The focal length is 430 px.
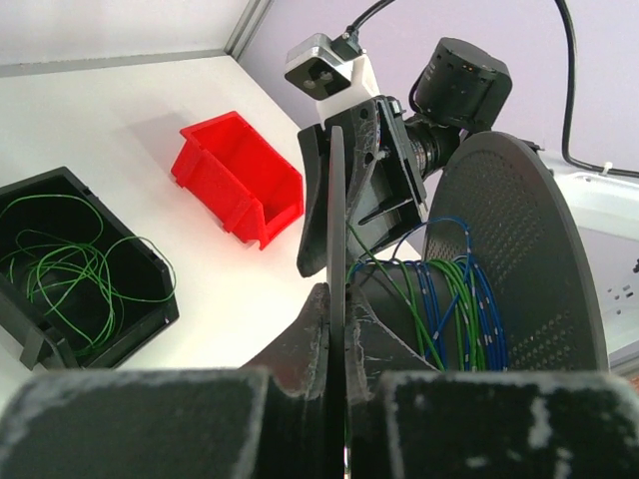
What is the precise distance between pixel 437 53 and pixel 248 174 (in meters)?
0.40

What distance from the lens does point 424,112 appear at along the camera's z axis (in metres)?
0.36

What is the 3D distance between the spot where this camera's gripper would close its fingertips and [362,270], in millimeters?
43

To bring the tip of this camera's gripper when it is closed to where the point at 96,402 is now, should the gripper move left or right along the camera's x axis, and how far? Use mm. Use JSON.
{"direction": "left", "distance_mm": 24}

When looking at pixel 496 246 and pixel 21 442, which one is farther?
pixel 496 246

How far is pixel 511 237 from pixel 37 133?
1.869 ft

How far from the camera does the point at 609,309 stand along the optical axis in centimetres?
46.7

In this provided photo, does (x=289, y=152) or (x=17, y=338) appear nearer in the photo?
(x=17, y=338)

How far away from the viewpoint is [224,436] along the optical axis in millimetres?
31

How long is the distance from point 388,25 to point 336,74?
55.4cm

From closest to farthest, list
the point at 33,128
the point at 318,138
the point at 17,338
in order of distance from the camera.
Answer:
the point at 318,138
the point at 17,338
the point at 33,128

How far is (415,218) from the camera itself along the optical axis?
316 millimetres

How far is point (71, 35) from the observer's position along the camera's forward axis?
0.61 meters

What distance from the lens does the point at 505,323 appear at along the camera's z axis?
149 mm

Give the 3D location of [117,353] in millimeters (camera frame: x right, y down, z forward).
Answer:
(-183, 104, 399)

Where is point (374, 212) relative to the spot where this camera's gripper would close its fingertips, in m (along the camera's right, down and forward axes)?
(0.033, -0.038, 0.155)

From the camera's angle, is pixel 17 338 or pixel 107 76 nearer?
pixel 17 338

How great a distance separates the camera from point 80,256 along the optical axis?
1.457ft

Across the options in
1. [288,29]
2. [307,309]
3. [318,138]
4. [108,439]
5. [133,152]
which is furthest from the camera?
[288,29]

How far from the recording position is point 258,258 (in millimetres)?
615

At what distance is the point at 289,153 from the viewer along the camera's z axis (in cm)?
81.5

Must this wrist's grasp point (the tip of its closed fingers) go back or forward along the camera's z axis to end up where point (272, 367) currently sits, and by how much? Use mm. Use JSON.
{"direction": "back", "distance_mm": 72}

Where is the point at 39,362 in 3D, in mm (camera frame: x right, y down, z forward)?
(-247, 109, 390)

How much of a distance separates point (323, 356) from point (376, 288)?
99 millimetres

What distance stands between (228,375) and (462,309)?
0.484 feet

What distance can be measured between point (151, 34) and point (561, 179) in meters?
0.67

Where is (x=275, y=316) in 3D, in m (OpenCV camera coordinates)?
(-0.058, 0.103, 0.572)
